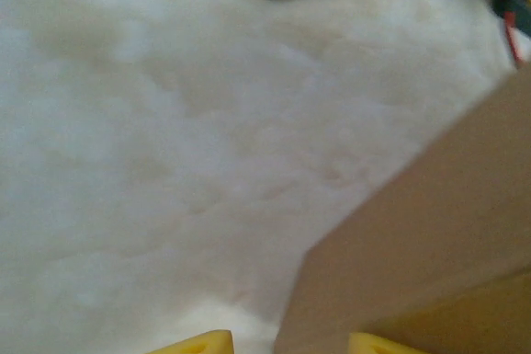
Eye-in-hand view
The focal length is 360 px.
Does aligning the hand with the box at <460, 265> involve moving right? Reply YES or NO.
YES.
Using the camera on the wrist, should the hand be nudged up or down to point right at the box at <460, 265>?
up
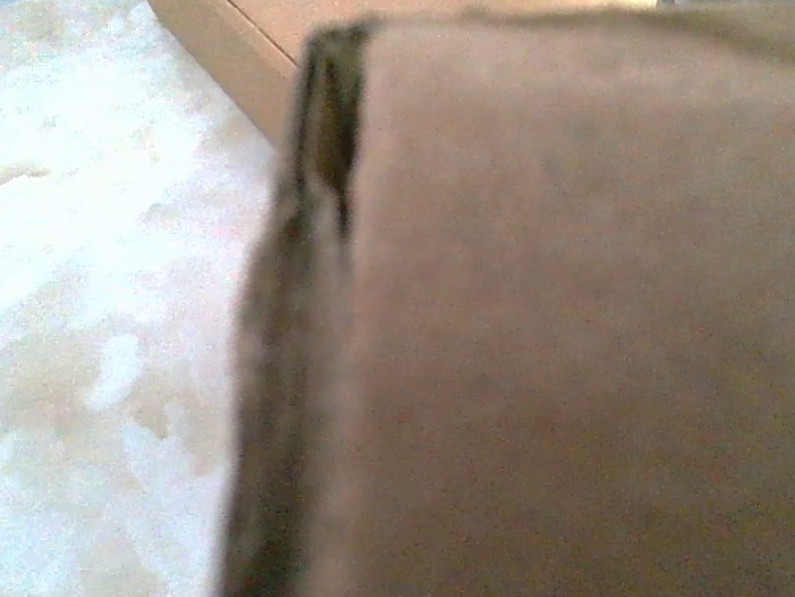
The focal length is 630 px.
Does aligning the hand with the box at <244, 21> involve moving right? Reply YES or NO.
NO.
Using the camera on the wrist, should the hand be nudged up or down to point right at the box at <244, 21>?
up
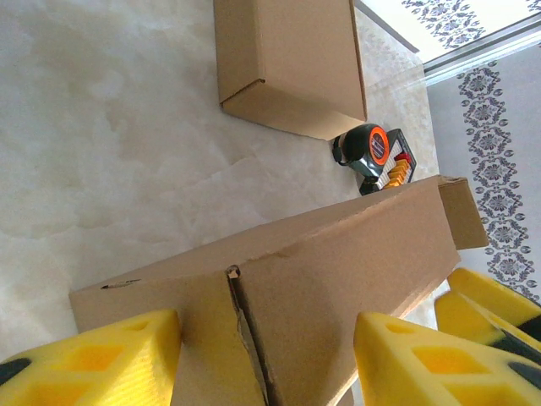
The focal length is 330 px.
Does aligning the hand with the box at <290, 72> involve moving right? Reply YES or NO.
YES.
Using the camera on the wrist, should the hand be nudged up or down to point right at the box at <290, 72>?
up
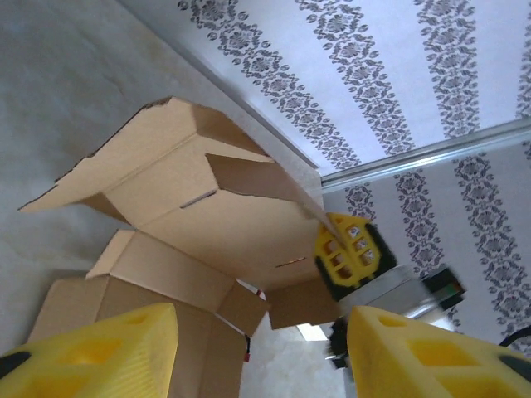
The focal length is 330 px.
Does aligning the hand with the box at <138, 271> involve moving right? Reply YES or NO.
NO.
